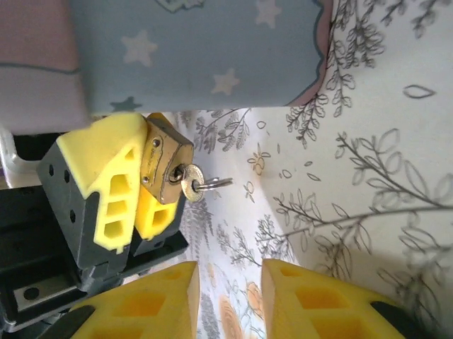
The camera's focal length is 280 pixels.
- the brass padlock maximum length: 1.4 inches.
- d(the small key at pixel x=191, y=182, the brass padlock at pixel x=164, y=168): 0.5 inches.
- depth to the brass padlock: 4.5 inches.
